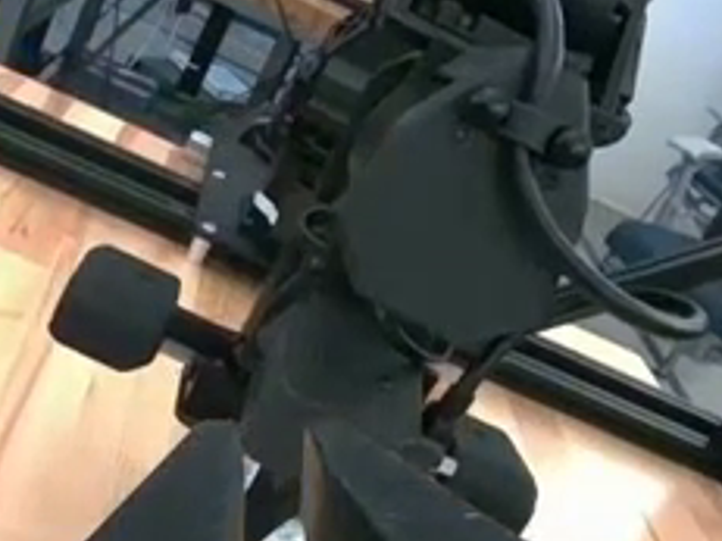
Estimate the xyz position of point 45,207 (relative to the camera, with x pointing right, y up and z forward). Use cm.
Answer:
(-19.8, 4.0, 61.4)

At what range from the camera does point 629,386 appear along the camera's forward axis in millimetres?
790

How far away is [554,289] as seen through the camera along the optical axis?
0.283 meters

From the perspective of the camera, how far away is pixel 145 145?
0.769 meters

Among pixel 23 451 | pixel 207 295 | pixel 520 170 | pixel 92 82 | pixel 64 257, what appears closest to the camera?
pixel 520 170

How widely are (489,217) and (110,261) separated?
0.499 feet

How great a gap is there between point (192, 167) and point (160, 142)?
50 millimetres

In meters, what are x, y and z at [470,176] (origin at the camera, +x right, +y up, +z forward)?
(0.027, 0.024, 0.274)

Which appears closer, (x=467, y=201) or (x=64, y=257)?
(x=467, y=201)

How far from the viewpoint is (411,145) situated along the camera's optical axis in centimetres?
27.0

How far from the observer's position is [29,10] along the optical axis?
1927mm

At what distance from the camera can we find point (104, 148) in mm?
696

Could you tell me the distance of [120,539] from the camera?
0.074m

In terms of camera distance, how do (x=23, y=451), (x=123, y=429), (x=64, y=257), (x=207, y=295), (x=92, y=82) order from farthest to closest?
(x=92, y=82) > (x=207, y=295) > (x=64, y=257) > (x=123, y=429) > (x=23, y=451)

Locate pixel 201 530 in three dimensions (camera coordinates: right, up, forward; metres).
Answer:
(-0.012, -0.020, 0.077)

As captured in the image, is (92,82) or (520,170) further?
(92,82)

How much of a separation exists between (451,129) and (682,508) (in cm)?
49.8

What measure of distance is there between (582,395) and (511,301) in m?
0.479

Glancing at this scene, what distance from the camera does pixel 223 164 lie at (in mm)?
763

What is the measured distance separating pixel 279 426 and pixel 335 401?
0.075ft

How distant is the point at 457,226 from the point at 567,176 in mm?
32

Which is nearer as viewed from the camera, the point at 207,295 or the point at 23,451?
the point at 23,451

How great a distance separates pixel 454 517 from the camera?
0.271ft
